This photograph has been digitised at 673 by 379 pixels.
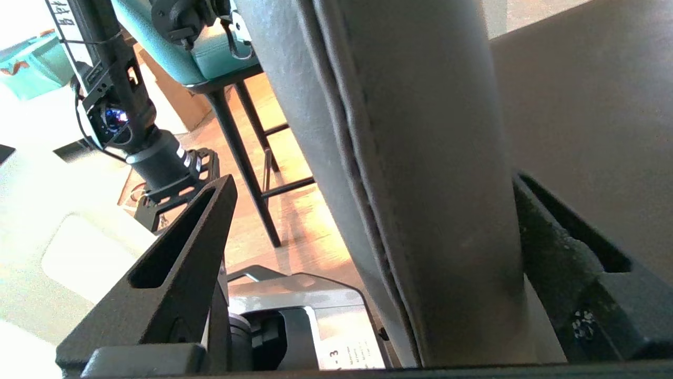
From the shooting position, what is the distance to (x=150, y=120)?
52.5 centimetres

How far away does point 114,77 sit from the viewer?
1.491ft

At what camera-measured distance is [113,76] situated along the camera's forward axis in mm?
454

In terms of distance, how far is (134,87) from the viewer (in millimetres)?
490

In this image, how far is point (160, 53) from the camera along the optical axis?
0.686 m

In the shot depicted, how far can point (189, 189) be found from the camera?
0.553 m

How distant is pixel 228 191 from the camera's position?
4.32 inches

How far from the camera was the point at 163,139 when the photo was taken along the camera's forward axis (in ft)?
1.733

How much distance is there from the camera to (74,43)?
418 millimetres
